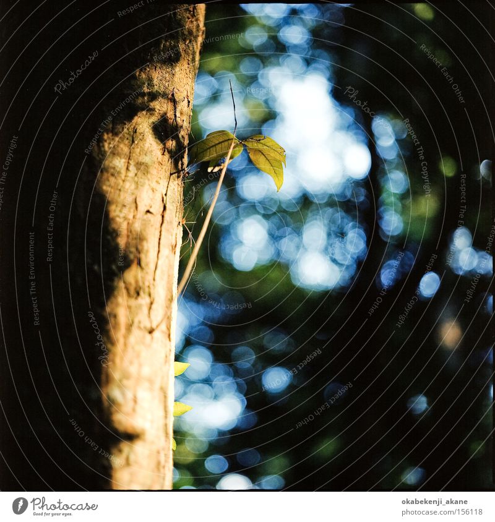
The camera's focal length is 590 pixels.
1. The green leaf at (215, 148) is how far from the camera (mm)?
~547 millimeters
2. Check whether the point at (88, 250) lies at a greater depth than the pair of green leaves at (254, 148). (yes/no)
no
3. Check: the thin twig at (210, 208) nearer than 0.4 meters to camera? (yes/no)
no
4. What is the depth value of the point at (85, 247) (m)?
~0.450 meters
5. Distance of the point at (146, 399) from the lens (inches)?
~17.6 inches
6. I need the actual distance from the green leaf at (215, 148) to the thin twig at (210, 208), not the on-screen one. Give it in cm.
~5.7 centimeters
